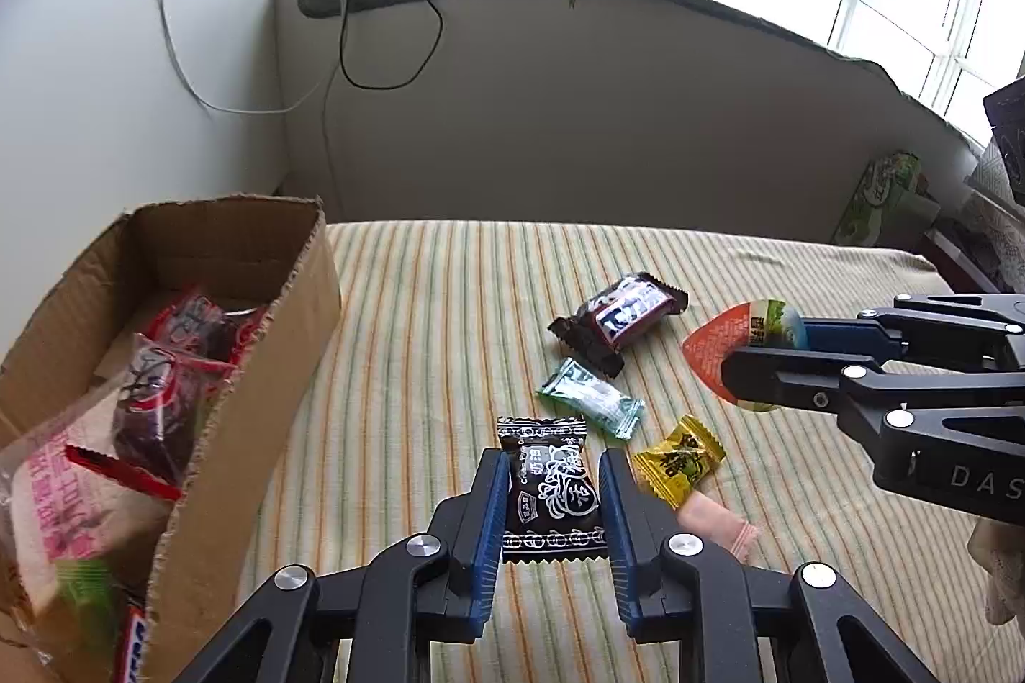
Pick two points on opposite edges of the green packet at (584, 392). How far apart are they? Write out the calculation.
Actual size ~ 4.4 cm
Endpoints: (553, 375), (637, 422)
Size in pixels = sqrt((637 - 553)**2 + (422 - 375)**2) = 96 px
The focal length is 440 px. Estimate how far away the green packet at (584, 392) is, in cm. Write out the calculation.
Distance = focal length * actual size / size in pixels = 440 * 4.4 / 96 = 20.2 cm
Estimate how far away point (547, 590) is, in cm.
14.1
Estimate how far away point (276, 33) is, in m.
0.407
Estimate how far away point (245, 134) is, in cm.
40.6
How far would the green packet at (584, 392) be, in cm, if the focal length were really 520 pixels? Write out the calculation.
Distance = focal length * actual size / size in pixels = 520 * 4.4 / 96 = 23.8 cm
